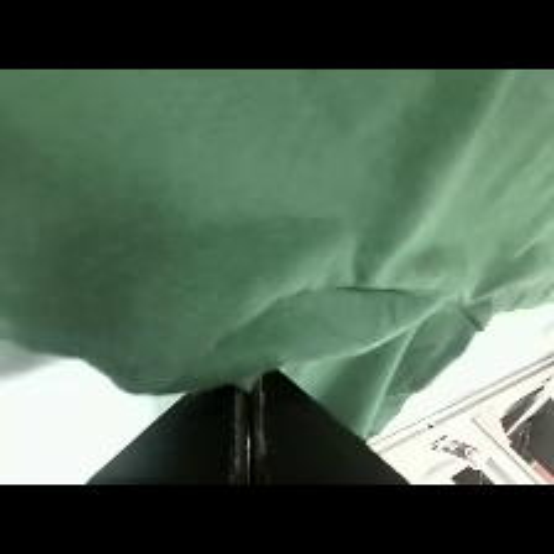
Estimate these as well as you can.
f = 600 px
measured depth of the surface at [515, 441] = 633 mm
